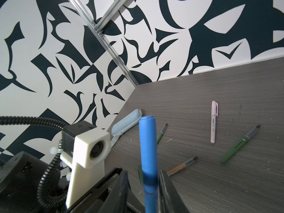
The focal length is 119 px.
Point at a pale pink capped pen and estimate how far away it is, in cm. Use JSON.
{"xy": [213, 121], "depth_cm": 35.2}
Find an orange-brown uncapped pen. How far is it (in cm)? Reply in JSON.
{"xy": [182, 165], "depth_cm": 32.5}
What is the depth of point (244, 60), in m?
0.450
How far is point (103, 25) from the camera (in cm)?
63.4
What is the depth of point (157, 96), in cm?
62.8
